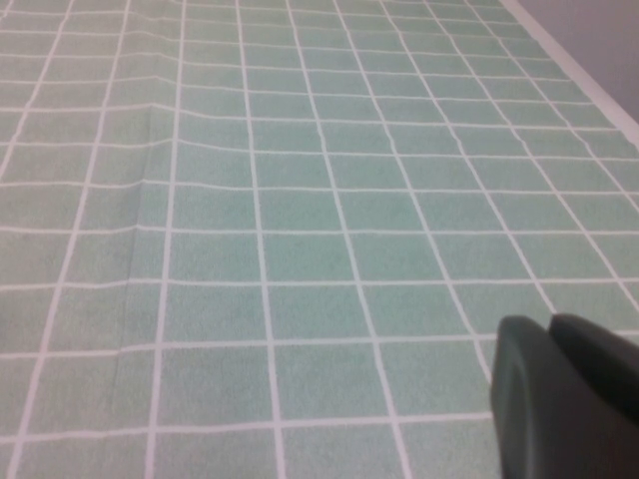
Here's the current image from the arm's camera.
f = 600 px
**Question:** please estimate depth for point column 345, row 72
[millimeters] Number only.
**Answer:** 502

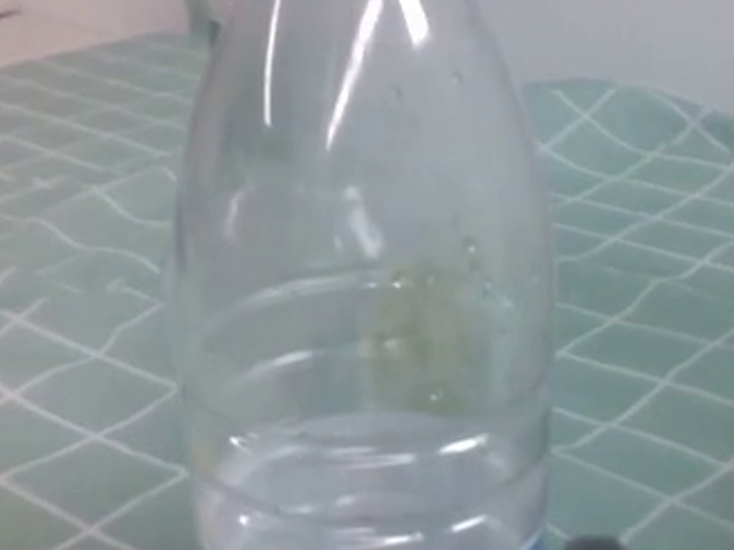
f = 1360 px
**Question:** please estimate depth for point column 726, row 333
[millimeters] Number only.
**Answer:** 592

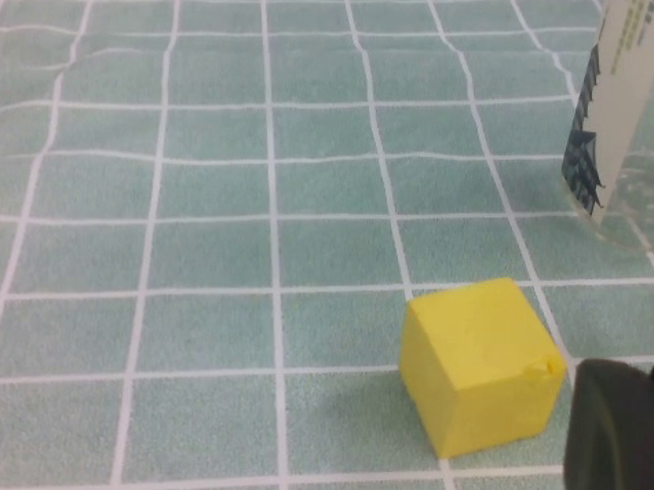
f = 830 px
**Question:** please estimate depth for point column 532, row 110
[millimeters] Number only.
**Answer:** 389

